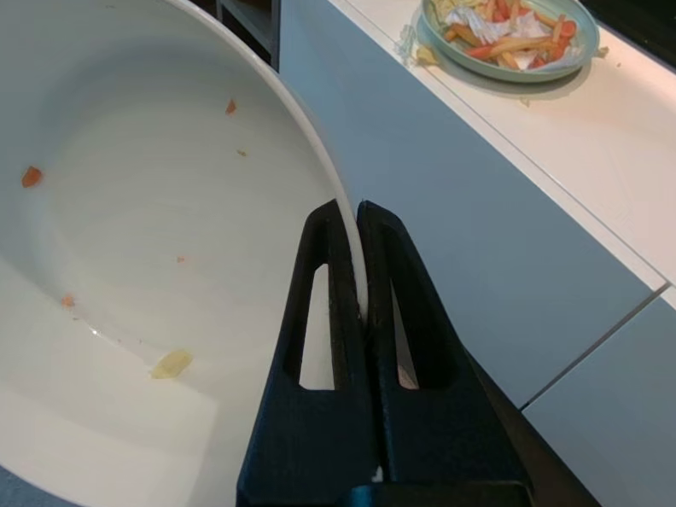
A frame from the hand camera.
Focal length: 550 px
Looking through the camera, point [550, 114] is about 0.560 m away.
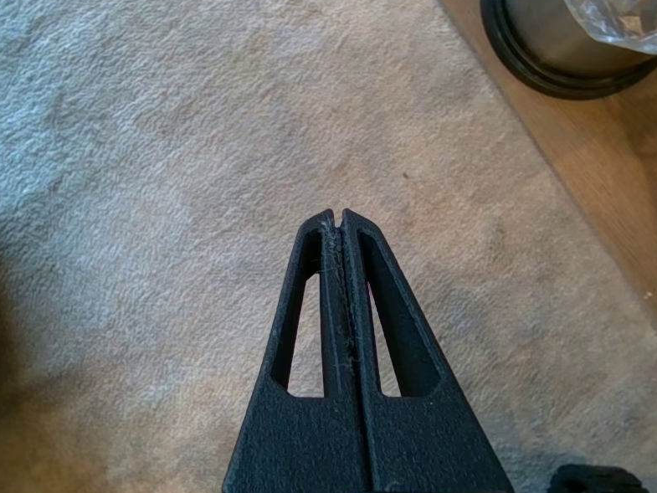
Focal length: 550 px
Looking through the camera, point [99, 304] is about 0.612 m away.
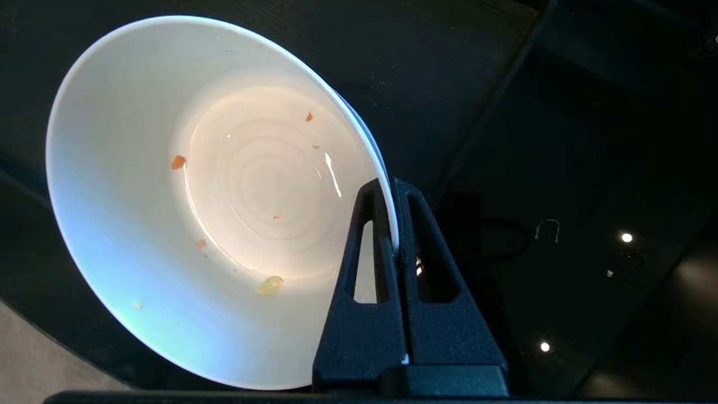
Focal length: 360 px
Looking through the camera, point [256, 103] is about 0.158 m away.
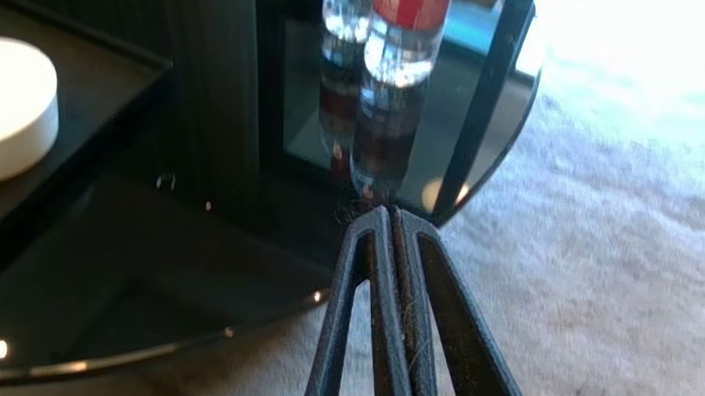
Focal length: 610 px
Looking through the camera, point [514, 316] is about 0.930 m away.
